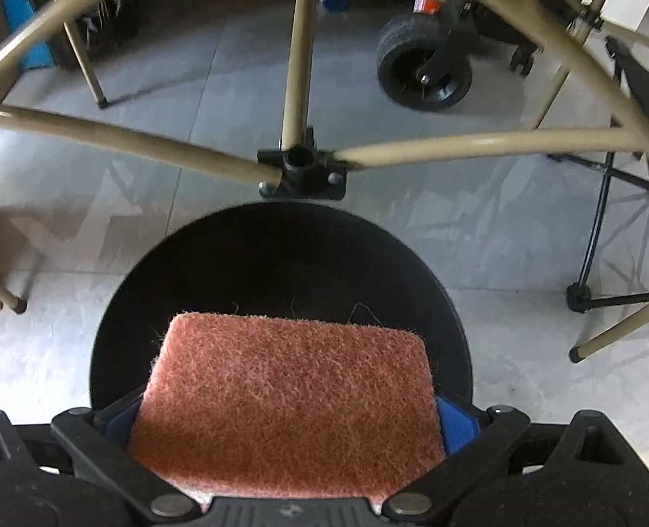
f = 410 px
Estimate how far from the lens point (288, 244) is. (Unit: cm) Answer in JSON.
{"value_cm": 28.7}
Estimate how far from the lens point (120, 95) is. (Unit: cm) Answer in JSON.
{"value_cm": 69.4}
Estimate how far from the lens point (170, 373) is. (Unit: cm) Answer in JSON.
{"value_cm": 11.3}
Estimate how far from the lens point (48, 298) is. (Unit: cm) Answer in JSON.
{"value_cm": 49.6}
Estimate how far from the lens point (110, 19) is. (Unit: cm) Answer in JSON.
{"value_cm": 54.8}
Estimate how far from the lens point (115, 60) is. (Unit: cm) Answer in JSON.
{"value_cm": 75.2}
